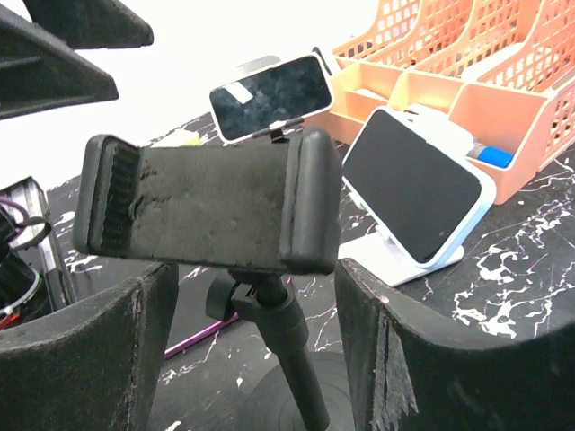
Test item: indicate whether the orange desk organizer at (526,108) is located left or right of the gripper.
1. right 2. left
1
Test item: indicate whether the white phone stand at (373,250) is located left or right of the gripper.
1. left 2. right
2
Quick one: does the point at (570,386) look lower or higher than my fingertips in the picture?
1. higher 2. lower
2
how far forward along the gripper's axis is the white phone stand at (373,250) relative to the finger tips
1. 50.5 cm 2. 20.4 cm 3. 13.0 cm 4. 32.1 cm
3
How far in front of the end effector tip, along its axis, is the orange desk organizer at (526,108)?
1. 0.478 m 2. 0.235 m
2
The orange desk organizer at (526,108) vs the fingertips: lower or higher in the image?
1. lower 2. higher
2
